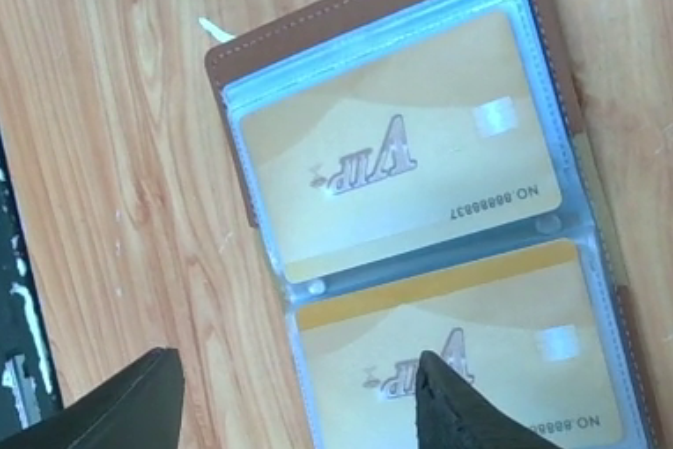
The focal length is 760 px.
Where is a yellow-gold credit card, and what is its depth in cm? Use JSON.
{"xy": [397, 154], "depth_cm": 21.2}
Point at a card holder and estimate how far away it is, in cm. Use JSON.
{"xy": [397, 95], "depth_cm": 21.0}
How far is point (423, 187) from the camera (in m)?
0.211
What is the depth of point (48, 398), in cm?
29.8
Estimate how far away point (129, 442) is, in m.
0.111
